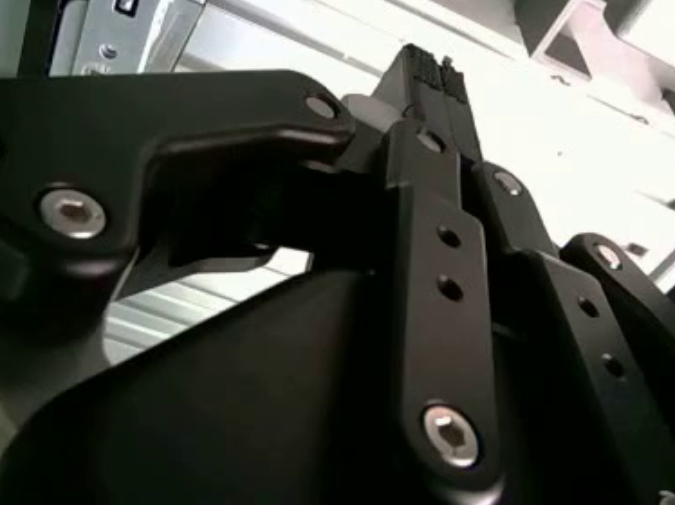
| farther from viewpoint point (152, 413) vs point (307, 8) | Point (307, 8). |
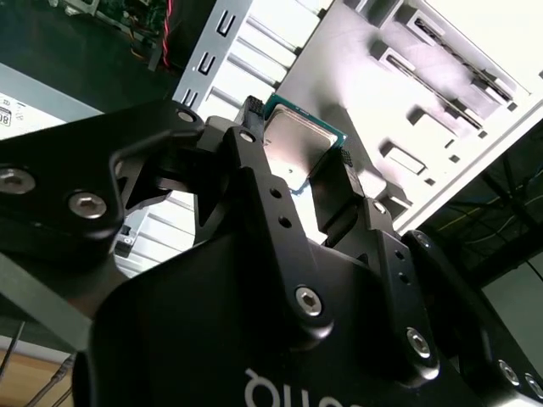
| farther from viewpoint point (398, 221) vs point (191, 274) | Point (398, 221). |
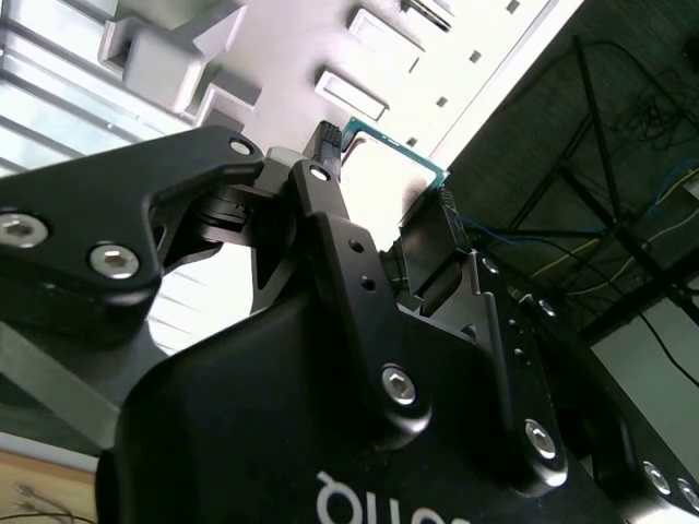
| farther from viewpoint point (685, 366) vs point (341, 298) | Point (685, 366). |
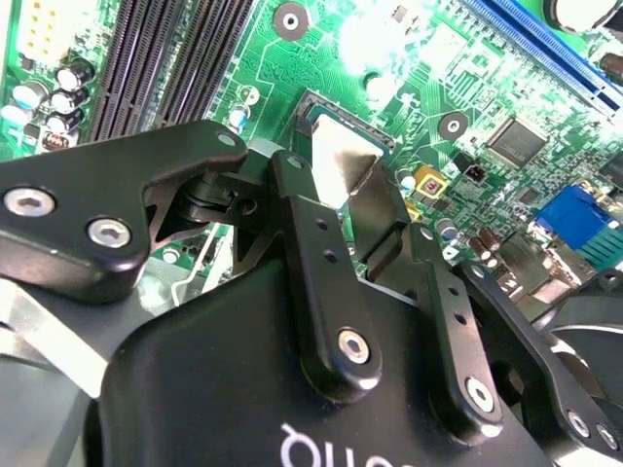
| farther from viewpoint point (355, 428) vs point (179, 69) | Point (179, 69). |
